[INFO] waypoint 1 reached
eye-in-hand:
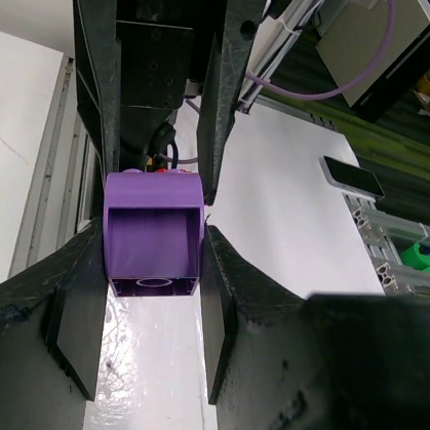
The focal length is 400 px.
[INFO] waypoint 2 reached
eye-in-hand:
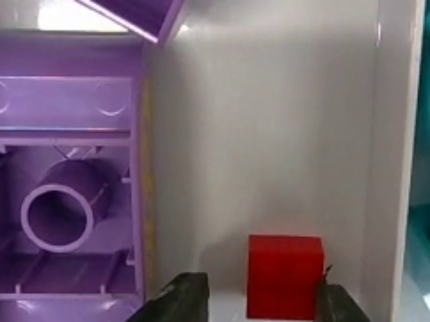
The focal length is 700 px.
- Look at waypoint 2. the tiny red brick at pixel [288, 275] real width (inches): 0.7
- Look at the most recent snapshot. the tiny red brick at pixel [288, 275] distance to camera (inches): 5.9
